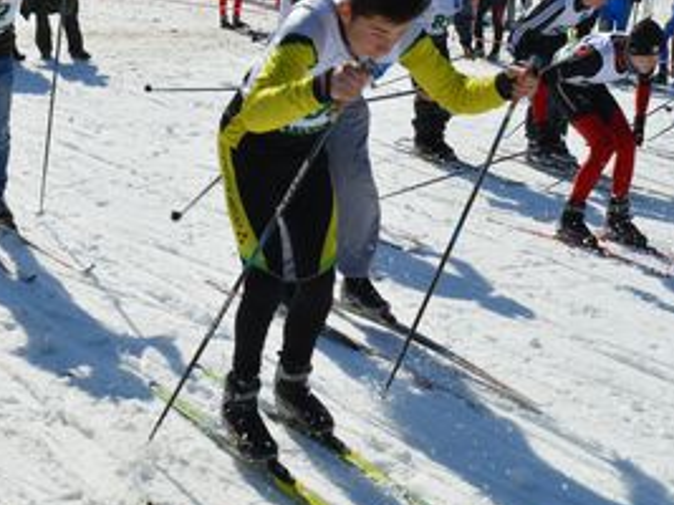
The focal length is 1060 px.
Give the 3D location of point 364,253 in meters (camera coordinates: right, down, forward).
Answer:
(0.13, 0.00, 5.13)

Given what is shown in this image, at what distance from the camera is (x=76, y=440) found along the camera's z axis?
3.81 metres

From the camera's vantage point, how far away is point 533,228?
23.5 feet

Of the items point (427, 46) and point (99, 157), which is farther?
point (99, 157)

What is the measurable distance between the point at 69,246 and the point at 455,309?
2237 millimetres

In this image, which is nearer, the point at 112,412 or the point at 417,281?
the point at 112,412

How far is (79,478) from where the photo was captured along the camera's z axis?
3560 millimetres

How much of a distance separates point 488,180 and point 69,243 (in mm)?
3710

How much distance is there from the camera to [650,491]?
12.7ft

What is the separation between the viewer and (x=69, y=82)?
11.2 metres

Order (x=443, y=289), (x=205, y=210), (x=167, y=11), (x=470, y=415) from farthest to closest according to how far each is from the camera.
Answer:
1. (x=167, y=11)
2. (x=205, y=210)
3. (x=443, y=289)
4. (x=470, y=415)

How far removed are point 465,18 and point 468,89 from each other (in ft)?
37.2

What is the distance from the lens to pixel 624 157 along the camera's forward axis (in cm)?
661

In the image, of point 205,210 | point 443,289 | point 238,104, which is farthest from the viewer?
point 205,210

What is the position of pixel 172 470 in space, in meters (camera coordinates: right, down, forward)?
(-0.57, 0.75, 3.65)

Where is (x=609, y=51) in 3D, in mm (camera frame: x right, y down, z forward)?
(1526, -1131, 5985)

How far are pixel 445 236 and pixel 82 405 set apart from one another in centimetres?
330

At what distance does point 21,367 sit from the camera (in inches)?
173

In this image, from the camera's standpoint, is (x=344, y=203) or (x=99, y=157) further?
(x=99, y=157)

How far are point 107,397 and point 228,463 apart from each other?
28.2 inches

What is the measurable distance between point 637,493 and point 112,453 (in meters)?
1.85

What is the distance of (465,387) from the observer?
180 inches

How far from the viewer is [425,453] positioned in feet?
13.0
